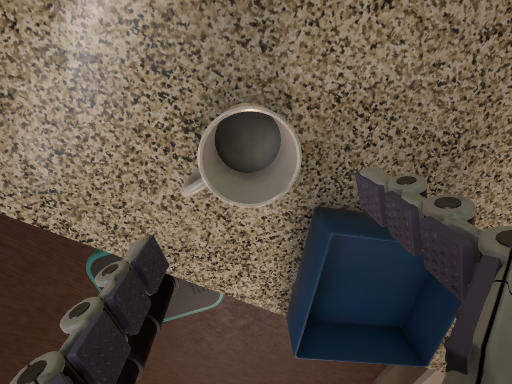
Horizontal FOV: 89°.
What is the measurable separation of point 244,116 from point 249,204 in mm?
113

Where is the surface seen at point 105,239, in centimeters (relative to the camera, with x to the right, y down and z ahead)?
(-20.4, 6.4, 35.5)

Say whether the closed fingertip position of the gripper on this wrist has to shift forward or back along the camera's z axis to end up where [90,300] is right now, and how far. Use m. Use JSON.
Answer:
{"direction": "back", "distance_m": 0.043}

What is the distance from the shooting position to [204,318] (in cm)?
162.4

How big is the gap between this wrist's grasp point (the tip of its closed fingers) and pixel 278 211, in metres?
0.206

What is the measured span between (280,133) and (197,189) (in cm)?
12.2

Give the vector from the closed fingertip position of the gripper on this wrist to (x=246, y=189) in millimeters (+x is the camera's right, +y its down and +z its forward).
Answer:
(-10, -19, 125)

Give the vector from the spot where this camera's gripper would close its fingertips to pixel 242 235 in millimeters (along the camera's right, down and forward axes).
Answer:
(-19, 44, 214)

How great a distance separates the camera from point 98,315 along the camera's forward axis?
97 millimetres

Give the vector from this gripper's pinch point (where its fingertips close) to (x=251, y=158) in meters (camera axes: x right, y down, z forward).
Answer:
(-0.006, -0.057, 0.169)

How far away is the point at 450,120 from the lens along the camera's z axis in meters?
0.318

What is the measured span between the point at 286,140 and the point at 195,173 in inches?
4.21

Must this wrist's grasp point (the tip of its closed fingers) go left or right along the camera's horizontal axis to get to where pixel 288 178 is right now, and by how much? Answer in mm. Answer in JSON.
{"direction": "right", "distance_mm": 30}

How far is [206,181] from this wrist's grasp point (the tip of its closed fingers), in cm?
9.7

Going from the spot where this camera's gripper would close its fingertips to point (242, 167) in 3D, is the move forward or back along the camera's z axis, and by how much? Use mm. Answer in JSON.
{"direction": "forward", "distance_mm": 172}

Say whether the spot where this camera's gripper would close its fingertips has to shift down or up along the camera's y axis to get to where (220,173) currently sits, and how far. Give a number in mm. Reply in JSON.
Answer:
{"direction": "up", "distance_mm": 36}

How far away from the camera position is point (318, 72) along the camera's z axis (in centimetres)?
29.1

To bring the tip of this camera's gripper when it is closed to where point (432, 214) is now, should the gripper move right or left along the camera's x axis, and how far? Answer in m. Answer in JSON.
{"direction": "right", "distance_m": 0.060}

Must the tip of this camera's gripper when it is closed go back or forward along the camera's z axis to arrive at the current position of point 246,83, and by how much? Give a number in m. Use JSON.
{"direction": "forward", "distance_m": 0.143}

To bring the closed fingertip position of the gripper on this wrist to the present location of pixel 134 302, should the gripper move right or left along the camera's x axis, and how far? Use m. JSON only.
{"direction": "left", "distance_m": 0.055}
